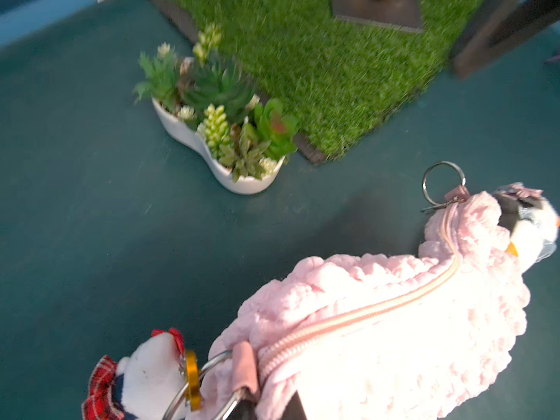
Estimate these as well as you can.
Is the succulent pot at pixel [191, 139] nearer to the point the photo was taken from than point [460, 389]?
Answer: nope
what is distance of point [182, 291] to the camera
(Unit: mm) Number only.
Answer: 244
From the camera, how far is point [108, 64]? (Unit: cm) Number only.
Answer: 31.7
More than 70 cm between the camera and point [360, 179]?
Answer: nope
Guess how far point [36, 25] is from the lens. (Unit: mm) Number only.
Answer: 320
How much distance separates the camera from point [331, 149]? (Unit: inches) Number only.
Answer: 12.6
